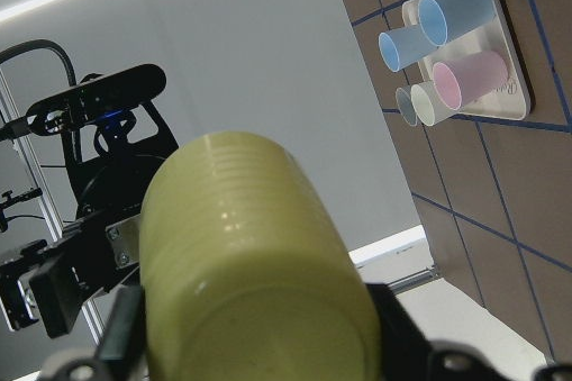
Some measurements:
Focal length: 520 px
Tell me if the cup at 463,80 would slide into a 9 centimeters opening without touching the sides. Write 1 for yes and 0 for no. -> 1
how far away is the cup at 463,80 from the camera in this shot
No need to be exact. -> 76 centimeters
